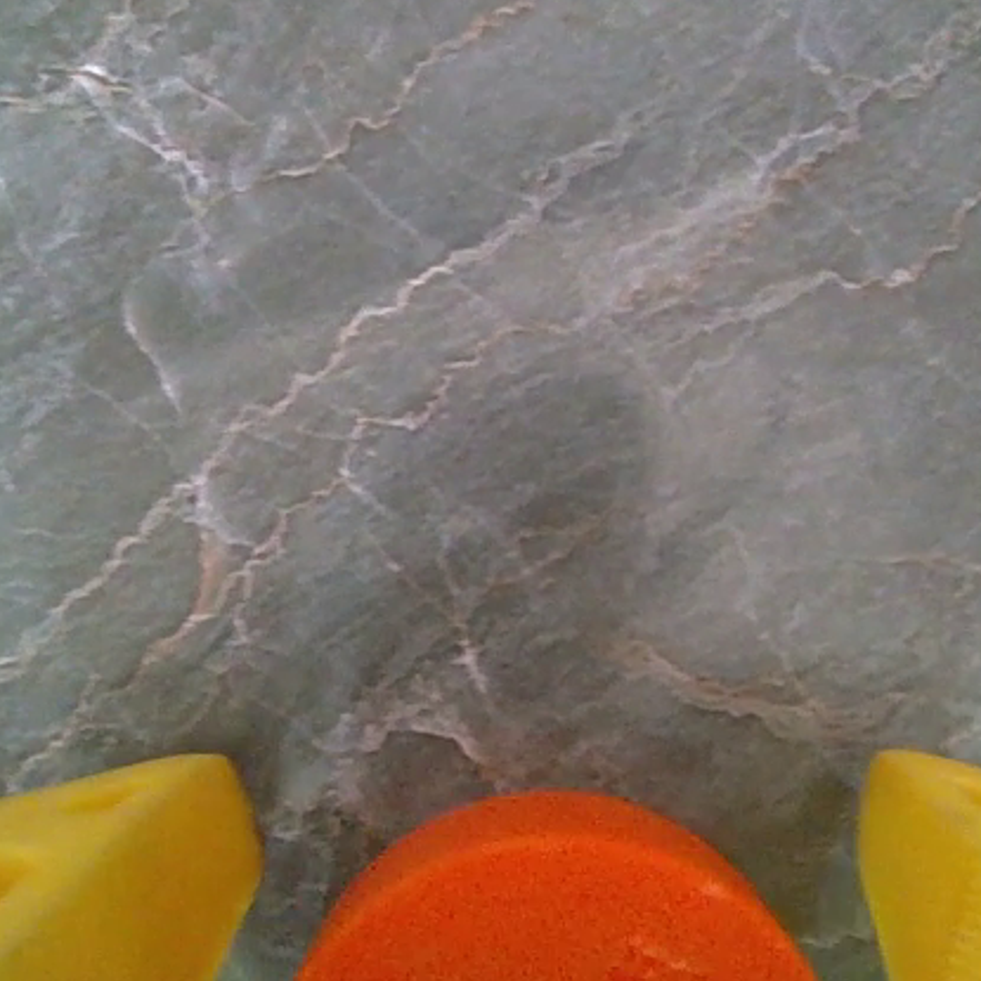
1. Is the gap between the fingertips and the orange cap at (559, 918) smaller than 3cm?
yes
